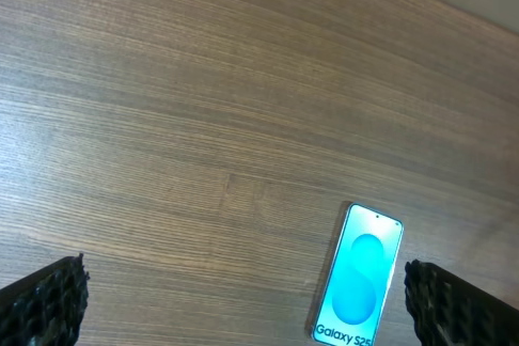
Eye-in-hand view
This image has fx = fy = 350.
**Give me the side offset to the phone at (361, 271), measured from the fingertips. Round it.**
11 cm right

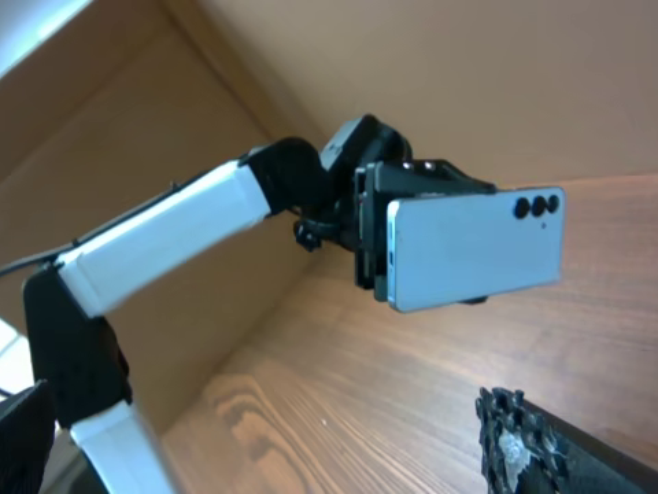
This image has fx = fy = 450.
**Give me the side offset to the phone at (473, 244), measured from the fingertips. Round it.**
13 cm right

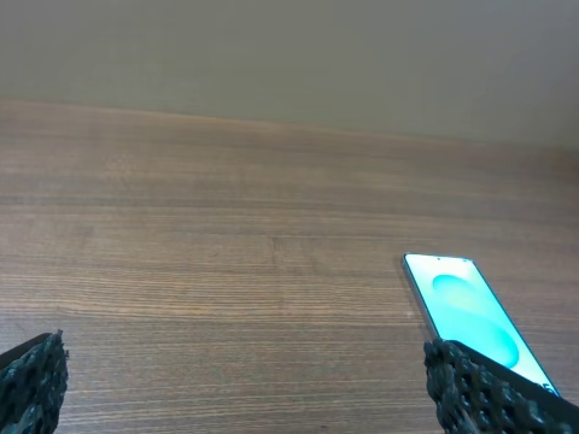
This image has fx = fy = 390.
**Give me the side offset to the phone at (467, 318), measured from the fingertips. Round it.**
17 cm right

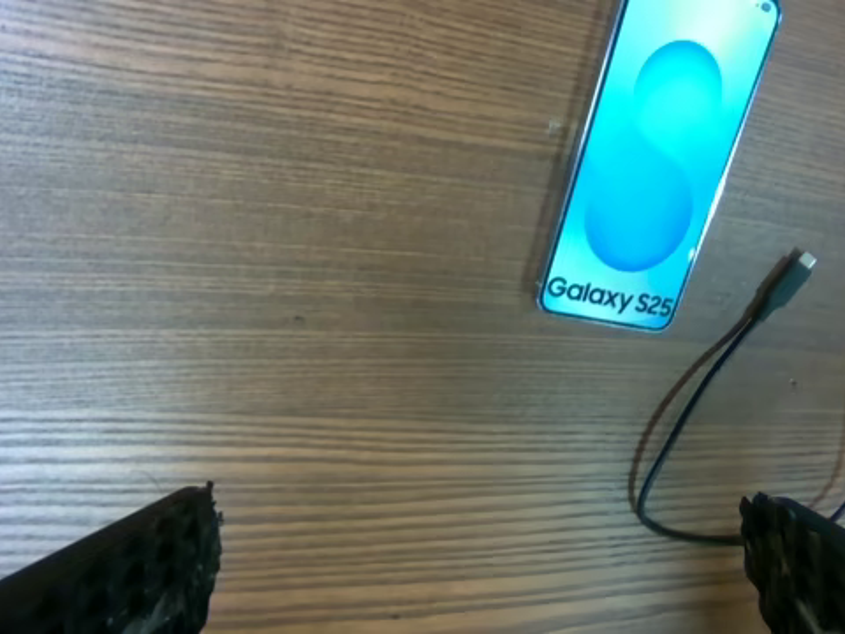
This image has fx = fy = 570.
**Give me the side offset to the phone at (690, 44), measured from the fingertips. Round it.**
8 cm right

